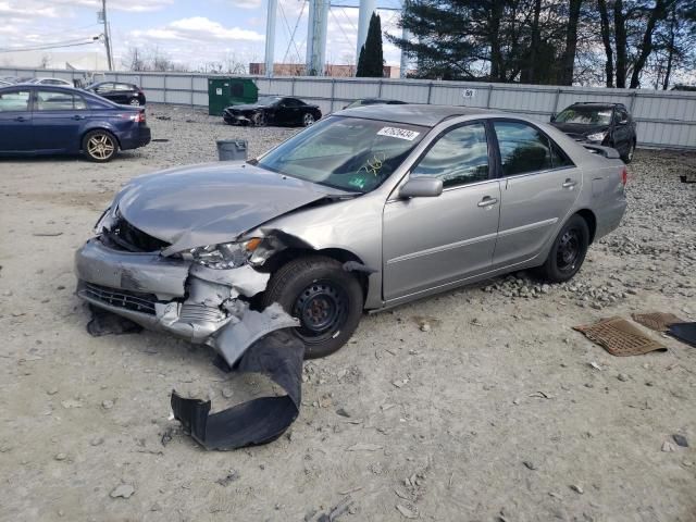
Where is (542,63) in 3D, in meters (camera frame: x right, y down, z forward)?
(9.18, -9.33, 27.03)

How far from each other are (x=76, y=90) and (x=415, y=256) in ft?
31.5

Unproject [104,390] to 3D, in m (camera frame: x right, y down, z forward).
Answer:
(-1.39, 0.74, 3.28)

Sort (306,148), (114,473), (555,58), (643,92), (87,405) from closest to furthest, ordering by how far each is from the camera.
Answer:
(114,473) < (87,405) < (306,148) < (643,92) < (555,58)

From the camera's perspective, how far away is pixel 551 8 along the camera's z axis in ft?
85.4

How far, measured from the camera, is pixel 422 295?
166 inches

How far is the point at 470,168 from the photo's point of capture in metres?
4.36

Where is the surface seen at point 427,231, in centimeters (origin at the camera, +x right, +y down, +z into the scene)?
(56, -21, 403)

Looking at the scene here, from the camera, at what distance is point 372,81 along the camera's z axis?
2653cm

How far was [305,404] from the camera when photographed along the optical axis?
3291mm

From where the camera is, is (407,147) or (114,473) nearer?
(114,473)

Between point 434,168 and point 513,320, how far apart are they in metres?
1.43

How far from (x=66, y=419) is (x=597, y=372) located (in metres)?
3.26

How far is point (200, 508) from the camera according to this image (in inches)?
97.1

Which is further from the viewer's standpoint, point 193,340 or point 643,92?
point 643,92

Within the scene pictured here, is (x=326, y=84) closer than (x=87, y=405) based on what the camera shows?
No

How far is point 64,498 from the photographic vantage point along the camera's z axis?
96.9 inches

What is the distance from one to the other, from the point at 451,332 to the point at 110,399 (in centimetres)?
240

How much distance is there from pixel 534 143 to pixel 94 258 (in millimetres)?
3607

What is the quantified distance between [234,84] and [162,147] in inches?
534

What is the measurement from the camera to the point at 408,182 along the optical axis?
388cm

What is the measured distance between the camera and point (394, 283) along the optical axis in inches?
156

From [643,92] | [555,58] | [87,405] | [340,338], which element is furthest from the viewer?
[555,58]
